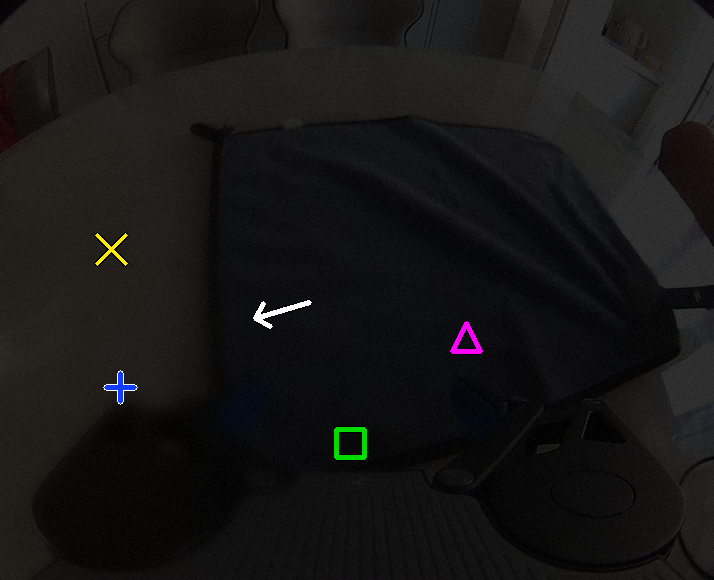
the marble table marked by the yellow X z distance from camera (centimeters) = 20
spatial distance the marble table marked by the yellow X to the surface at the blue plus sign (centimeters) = 11
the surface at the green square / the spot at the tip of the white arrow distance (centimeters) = 8
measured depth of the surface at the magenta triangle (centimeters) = 19
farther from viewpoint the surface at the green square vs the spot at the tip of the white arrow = spot at the tip of the white arrow
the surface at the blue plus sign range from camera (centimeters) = 15
